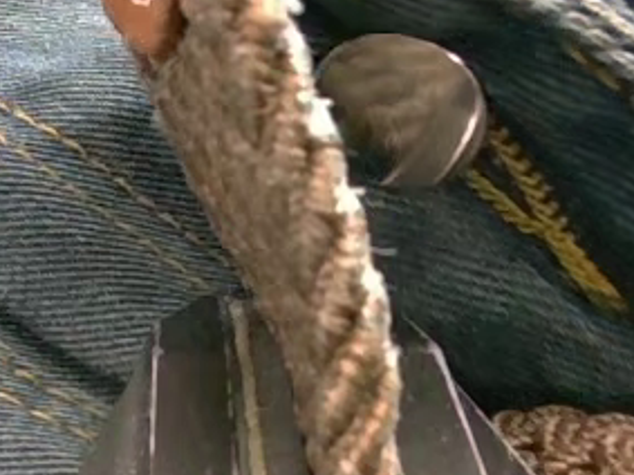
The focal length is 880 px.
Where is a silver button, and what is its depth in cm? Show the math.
Pixel: (408, 106)
Edges: (373, 35), (445, 179)
Size in pixels = sqrt((445 - 373)**2 + (179 - 35)**2) = 161 px
Real size ~ 1.5 cm
Distance from the camera = focal length * real size / size in pixels = 880 * 1.5 / 161 = 8.2 cm
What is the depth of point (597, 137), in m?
0.076
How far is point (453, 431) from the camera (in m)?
0.067
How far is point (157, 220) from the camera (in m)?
0.100
